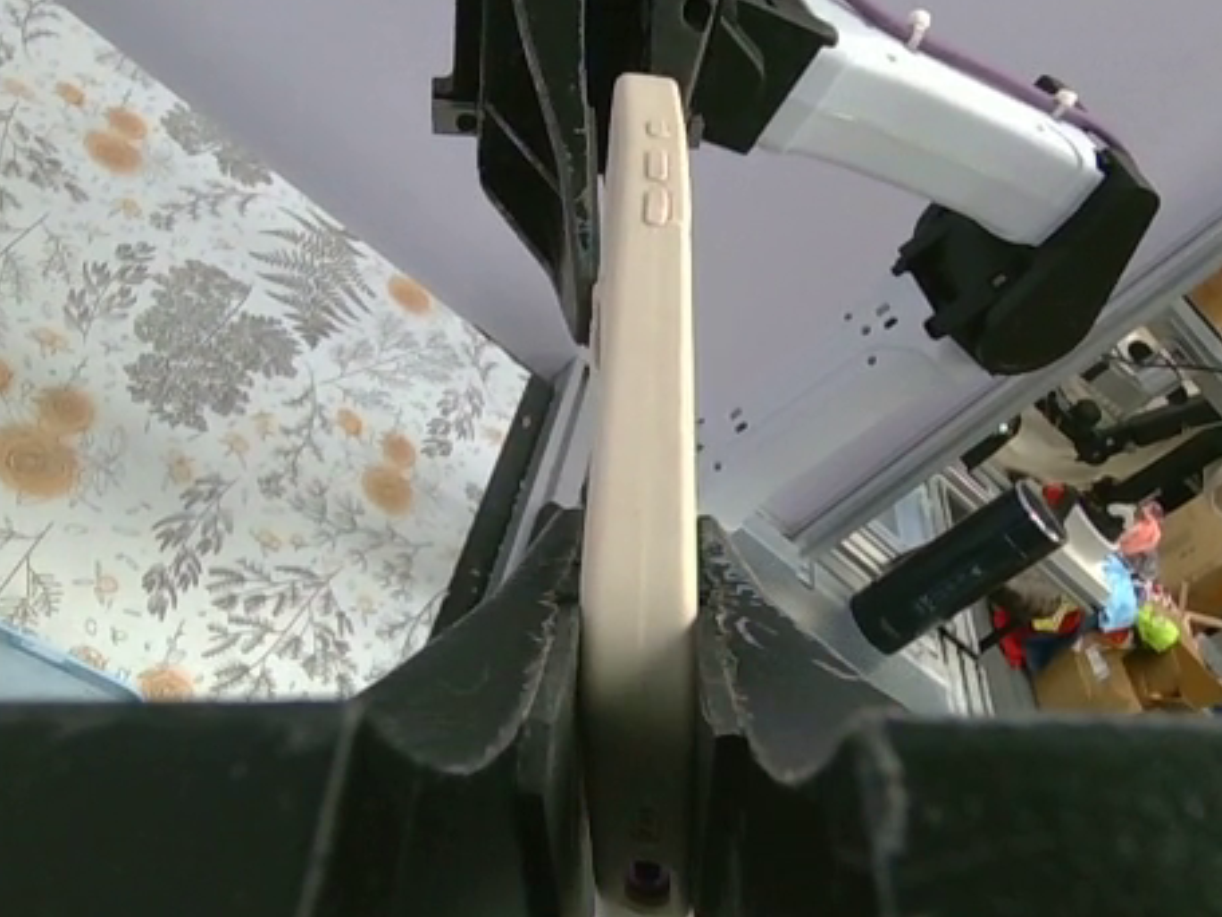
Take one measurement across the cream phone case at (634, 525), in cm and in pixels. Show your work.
Actual size ≈ 1.2 cm
Endpoints: (585, 525), (695, 525)
Apparent size = 695 − 585 = 110 px
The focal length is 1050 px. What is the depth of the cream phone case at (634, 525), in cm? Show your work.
Distance from the camera = focal length × actual size ÷ apparent size = 1050 × 1.2 ÷ 110 = 11.5 cm
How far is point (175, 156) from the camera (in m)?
0.762
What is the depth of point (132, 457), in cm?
57.3
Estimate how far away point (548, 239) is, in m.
0.276
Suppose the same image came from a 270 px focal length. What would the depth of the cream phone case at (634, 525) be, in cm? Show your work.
Distance from the camera = focal length × actual size ÷ apparent size = 270 × 1.2 ÷ 110 = 2.9 cm
